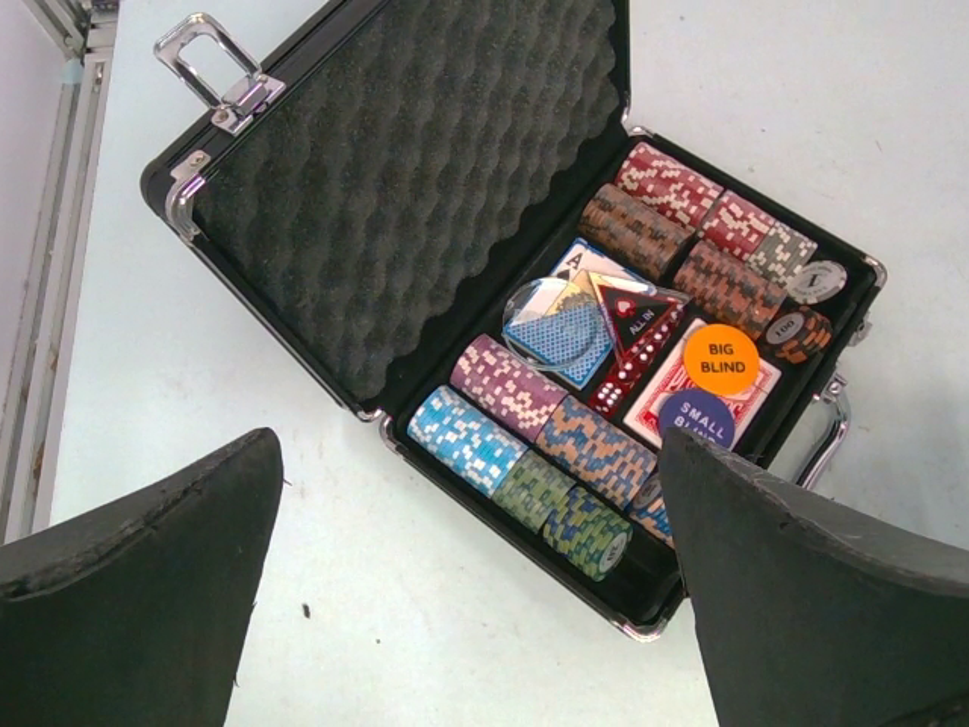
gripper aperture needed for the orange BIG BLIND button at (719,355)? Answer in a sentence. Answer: The span of the orange BIG BLIND button at (719,355) from edge to edge is 49 mm.
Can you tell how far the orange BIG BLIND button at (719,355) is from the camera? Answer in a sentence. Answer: As far as I can tell, the orange BIG BLIND button at (719,355) is 422 mm from the camera.
